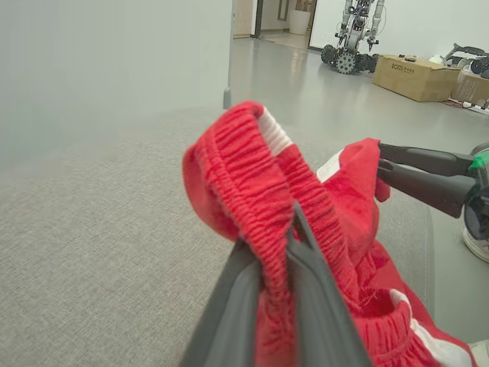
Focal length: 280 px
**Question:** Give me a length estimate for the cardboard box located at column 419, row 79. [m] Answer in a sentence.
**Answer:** Measured along its longest side, the cardboard box located at column 419, row 79 is about 0.64 metres.

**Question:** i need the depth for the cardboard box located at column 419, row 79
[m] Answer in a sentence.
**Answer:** The distance from the camera to the cardboard box located at column 419, row 79 comes out to 2.18 metres.

